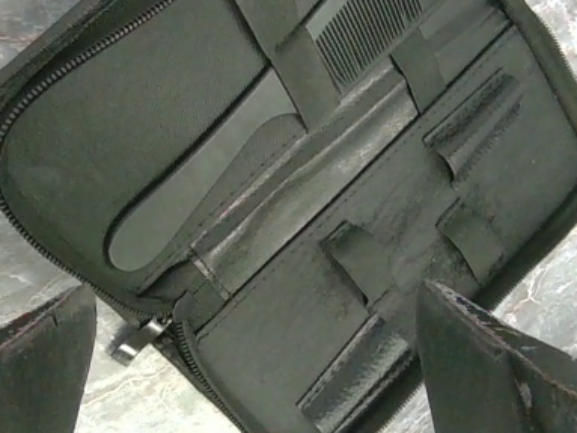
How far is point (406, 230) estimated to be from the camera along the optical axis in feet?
0.864

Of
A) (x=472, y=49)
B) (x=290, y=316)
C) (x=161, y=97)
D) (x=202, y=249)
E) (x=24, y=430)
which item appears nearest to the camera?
(x=24, y=430)

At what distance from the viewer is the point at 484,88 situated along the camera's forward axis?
271 millimetres

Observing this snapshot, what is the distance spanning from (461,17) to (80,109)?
0.570 feet

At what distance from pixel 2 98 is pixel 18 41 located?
0.052m

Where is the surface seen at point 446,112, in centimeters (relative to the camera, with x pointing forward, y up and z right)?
(26.4, 4.6, 7.0)

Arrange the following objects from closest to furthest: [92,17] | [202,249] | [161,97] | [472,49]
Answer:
[92,17], [161,97], [202,249], [472,49]

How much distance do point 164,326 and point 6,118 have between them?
0.332 feet

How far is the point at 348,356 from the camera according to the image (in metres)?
0.258

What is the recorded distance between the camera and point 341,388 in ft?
0.842

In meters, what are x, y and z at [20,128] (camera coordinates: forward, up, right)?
(0.154, 0.023, -0.072)

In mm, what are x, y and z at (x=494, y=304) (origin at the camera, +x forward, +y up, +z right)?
(276, -40, 95)

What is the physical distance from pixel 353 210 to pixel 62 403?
15.5 cm

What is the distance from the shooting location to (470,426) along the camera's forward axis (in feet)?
0.366

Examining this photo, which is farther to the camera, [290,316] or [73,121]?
[290,316]

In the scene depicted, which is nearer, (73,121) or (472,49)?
(73,121)

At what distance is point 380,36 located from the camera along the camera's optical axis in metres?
0.237

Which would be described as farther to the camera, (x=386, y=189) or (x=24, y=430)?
(x=386, y=189)

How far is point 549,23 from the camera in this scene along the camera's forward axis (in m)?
0.308

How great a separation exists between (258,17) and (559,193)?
180mm

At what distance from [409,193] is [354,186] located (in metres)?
0.028

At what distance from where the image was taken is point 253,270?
0.777 ft

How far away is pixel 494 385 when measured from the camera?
3.93 inches
